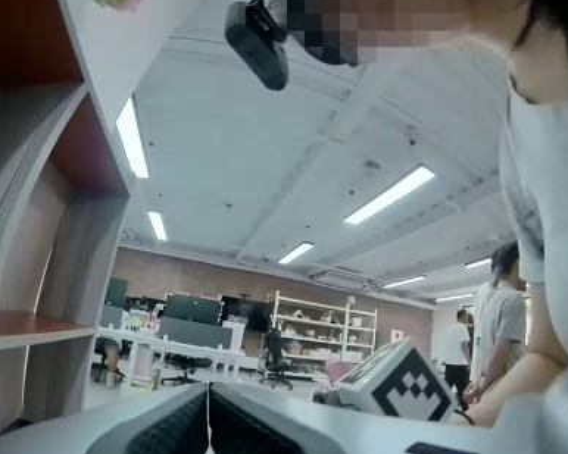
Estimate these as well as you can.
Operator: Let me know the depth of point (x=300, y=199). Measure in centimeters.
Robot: Roughly 329.0 centimeters.
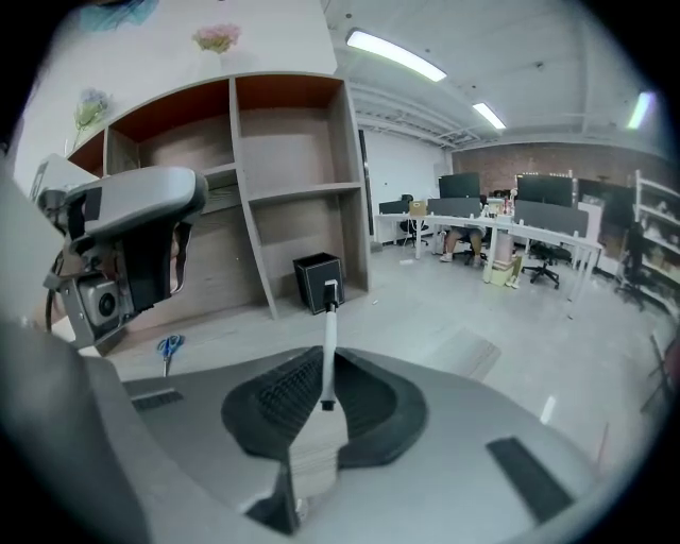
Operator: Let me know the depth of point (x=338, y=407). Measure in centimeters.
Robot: Roughly 16.4 centimeters.
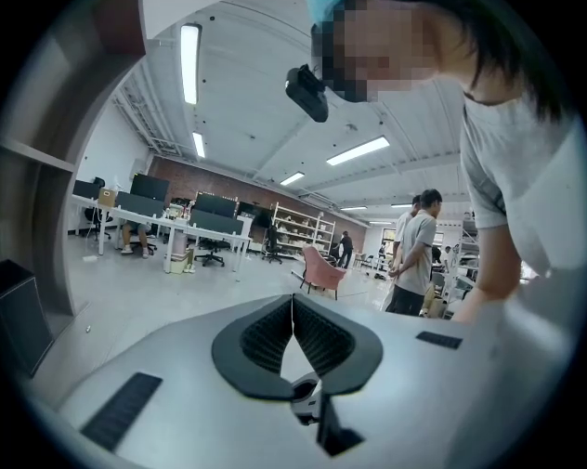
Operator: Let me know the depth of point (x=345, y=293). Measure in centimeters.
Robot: Roughly 275.8 centimeters.
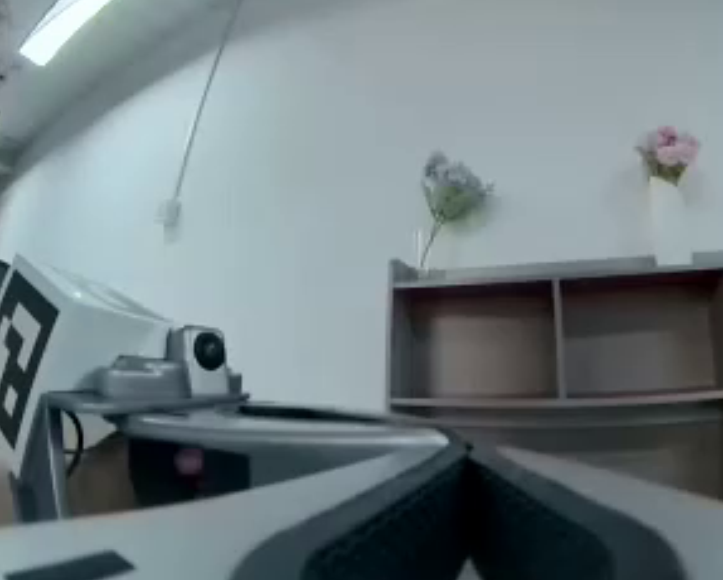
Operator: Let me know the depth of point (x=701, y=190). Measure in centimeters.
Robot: Roughly 56.5 centimeters.
